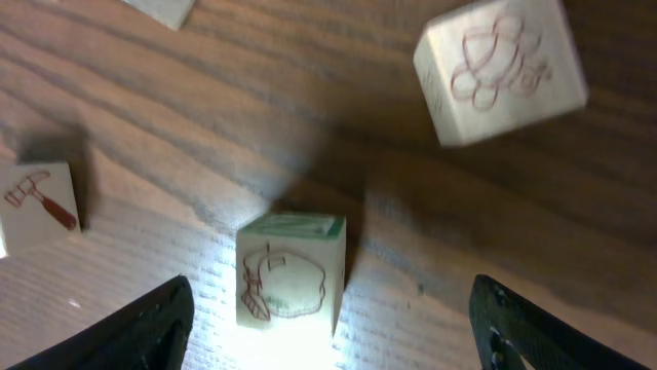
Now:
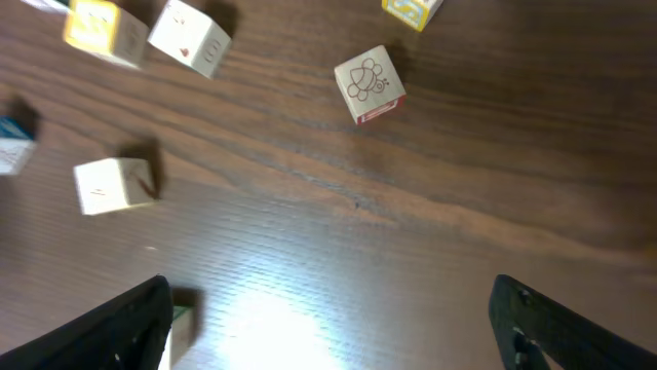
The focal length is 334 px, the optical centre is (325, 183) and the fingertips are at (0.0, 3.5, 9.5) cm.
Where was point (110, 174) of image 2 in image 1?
out of view
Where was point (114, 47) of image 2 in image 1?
out of view
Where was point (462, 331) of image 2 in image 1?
out of view
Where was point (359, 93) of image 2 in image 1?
[477, 91]
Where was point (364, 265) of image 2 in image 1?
out of view
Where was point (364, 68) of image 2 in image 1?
[498, 35]
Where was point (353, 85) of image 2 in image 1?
[466, 73]
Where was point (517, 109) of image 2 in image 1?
out of view
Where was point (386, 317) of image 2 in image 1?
out of view
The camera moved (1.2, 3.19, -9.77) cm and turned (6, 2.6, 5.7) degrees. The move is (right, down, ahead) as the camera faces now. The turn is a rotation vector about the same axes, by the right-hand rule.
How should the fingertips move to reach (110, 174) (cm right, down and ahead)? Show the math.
In image 1: out of view, so can't triangulate
Estimated depth ≈ 19.7 cm
Right of the camera = (x - centre x) × depth / focal length = (110 - 325) × 19.7 / 334 = -12.7 cm
Down from the camera = (y - centre y) × depth / focal length = (174 - 183) × 19.7 / 334 = -0.5 cm
Offset = (right, down, depth) - fingertips = (-12.7, -0.5, 19.7) - (0.0, 3.5, 9.5) = (-12.7, -4.0, 10.2) cm
Would closing now pinch that exact spot? no
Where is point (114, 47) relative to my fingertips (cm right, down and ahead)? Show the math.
In image 1: out of view, so can't triangulate
Estimated depth ≈ 20.1 cm
Right of the camera ≈ -12.9 cm
Down from the camera ≈ -8.3 cm
Offset = (right, down, depth) - fingertips = (-12.9, -8.3, 20.1) - (0.0, 3.5, 9.5) = (-12.9, -11.8, 10.6) cm
Would closing now pinch that exact spot? no
